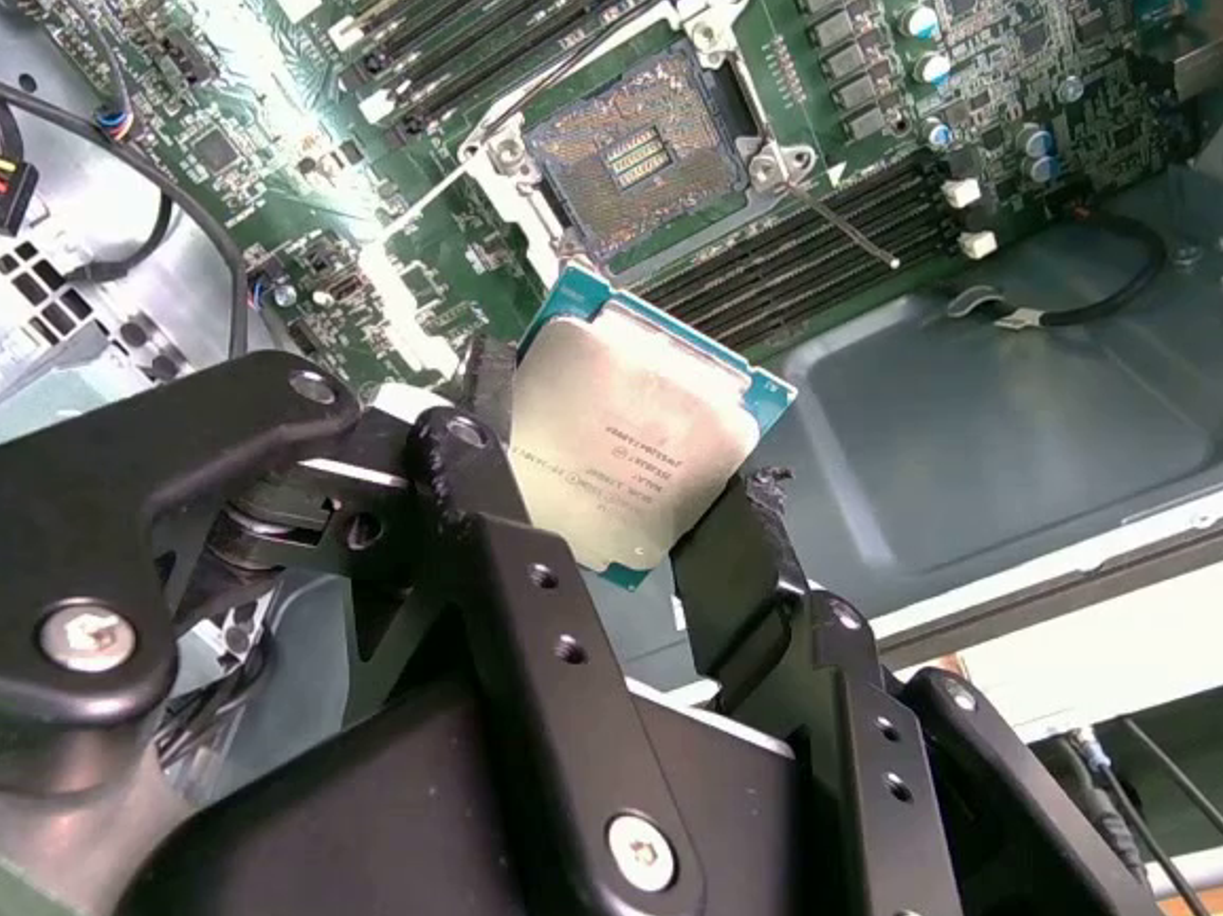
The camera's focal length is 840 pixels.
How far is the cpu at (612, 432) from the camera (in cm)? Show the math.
Real span ≈ 4.1 cm
Opposite edges: (514, 375), (718, 493)
Span in pixels = √((718 − 514)² + (493 − 375)²) = 236 px
Distance = focal length × real span / span in pixels = 840 × 4.1 / 236 = 14.6 cm
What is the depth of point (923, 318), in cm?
29.7
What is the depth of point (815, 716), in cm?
9.6
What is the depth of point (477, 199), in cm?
28.8
